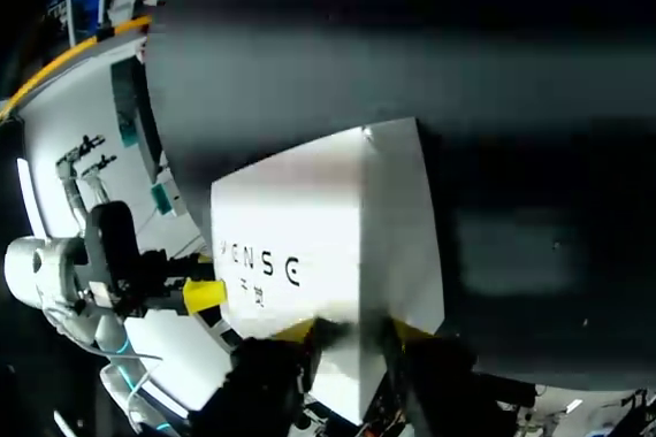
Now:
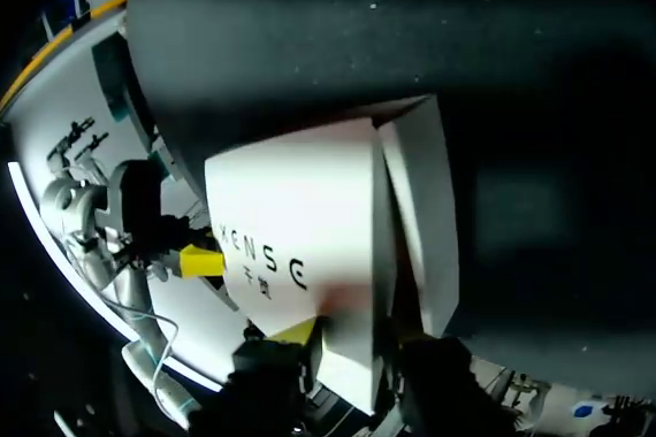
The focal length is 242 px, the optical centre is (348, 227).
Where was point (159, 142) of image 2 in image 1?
[165, 174]
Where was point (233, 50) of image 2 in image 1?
[236, 64]
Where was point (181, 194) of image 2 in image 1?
[182, 230]
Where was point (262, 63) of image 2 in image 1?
[257, 73]
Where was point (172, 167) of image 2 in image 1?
[175, 202]
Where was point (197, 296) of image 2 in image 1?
[190, 333]
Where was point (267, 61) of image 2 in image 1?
[261, 70]
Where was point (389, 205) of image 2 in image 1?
moved
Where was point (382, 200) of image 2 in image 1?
moved
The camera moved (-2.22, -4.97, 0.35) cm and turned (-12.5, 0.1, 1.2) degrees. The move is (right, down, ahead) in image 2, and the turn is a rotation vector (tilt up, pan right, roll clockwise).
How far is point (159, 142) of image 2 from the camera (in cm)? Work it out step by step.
In image 1: (165, 174)
Lens distortion: too large to triangulate
Depth by eye ≈ 190.7 cm
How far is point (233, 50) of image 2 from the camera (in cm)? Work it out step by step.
In image 1: (236, 64)
Lens distortion: too large to triangulate
Depth by eye ≈ 12.8 cm
